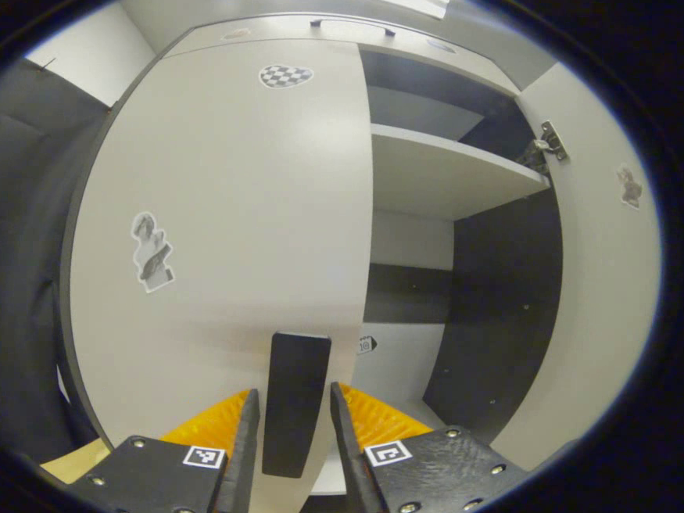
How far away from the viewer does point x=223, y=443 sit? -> The depth is 6.4cm.
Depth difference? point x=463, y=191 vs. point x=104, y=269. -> Approximately 18.7cm.
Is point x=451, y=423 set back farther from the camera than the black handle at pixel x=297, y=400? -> yes
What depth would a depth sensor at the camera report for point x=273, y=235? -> 16.8cm from the camera.
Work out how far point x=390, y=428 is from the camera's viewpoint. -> Somewhere near 8.4cm.
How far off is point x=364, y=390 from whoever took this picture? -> I'd estimate 50.0cm.
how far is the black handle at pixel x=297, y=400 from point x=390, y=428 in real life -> That's roughly 6.2cm.
